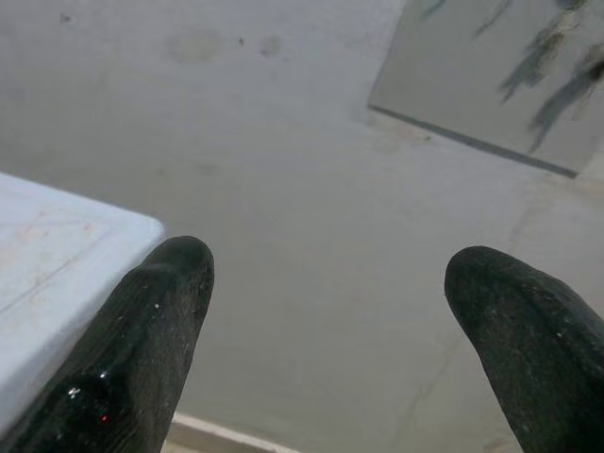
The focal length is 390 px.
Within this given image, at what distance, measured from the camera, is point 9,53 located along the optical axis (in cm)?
54.1

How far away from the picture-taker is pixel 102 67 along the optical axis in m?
0.53

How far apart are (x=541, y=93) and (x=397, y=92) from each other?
0.17m

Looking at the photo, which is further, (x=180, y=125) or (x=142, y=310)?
(x=180, y=125)

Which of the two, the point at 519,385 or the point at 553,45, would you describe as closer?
the point at 519,385

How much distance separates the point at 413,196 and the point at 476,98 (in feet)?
0.49

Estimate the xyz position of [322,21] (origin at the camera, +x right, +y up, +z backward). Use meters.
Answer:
(0.018, 0.251, -0.470)

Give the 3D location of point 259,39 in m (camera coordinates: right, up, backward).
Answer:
(-0.061, 0.237, -0.487)

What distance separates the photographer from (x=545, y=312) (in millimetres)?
69

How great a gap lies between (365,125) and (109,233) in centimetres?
34.3

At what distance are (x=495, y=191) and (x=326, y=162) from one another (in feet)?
0.79

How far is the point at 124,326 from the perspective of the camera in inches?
2.48

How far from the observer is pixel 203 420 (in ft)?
2.82

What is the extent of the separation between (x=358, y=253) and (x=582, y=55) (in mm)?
375

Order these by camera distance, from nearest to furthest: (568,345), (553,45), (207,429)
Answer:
(568,345) → (553,45) → (207,429)

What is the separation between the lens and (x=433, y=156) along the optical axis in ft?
1.72

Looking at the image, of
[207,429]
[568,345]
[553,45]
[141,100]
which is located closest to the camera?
[568,345]

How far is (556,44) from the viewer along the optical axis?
445 millimetres

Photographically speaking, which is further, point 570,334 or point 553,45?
point 553,45

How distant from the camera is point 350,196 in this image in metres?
0.57

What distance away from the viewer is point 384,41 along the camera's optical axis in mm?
470

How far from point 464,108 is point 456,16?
0.349 feet

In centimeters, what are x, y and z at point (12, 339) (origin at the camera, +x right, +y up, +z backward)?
(-16.5, -6.3, -21.5)
